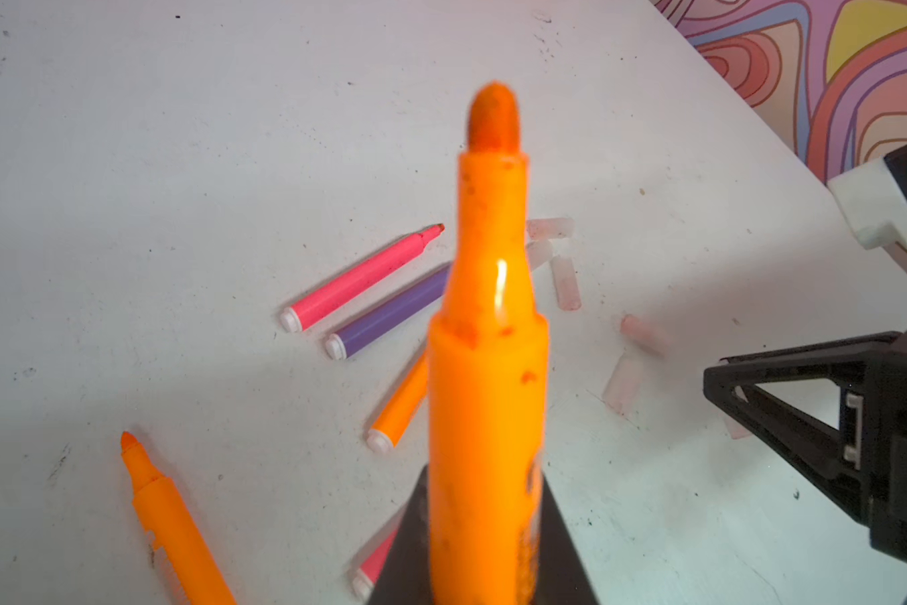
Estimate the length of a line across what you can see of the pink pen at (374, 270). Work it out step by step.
Physical size ≈ 12.1 cm
Edge pixels: (283, 326), (444, 229)
Apparent size = √((444 - 283)² + (326 - 229)²) = 188 px
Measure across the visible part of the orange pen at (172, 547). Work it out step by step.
Physical size ≈ 2.3 cm
Edge pixels: (153, 558), (199, 533)
Apparent size = √((199 - 153)² + (558 - 533)²) = 52 px
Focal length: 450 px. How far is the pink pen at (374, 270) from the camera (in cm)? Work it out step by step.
Distance = focal length × physical size / apparent size = 450 × 12.1 / 188 = 29.0 cm
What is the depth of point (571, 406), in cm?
28.7
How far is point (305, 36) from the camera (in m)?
0.400
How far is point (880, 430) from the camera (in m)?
0.174
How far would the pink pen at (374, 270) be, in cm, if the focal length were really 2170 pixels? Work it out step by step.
Distance = focal length × physical size / apparent size = 2170 × 12.1 / 188 = 139.7 cm
